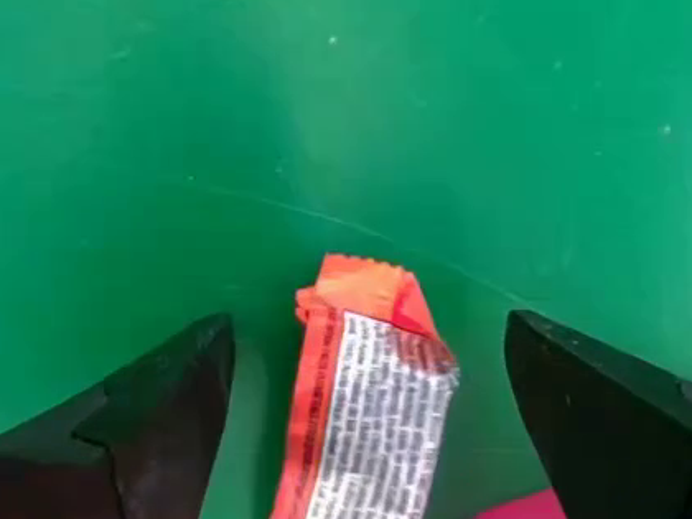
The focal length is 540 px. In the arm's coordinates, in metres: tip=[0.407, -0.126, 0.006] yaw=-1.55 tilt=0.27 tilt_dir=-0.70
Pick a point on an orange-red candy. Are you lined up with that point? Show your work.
Orange-red candy: at (363, 407)
Where the gripper would land: (365, 347)
Offset right in the image ≈ -0.005 m
Offset up in the image ≈ -0.006 m
Image right, in the arm's axes = (cos(yaw), sin(yaw)) = (cos(-1.55), sin(-1.55)) = (0.021, -1.000)
Image up, in the arm's axes = (-sin(yaw), cos(yaw)) = (1.000, 0.021)
Move = offset right × image right + offset up × image up = -0.005 × (0.021, -1.000) + (-0.006) × (1.000, 0.021) = (-0.006, 0.005) m
Target = tip + move = (0.407, -0.126) + (-0.006, 0.005) = (0.401, -0.121) m
Distance to move = √((-0.006)² + 0.005²) = 0.008 m
Lined up (within 0.02 m)? 0.008 < 0.02, so yes
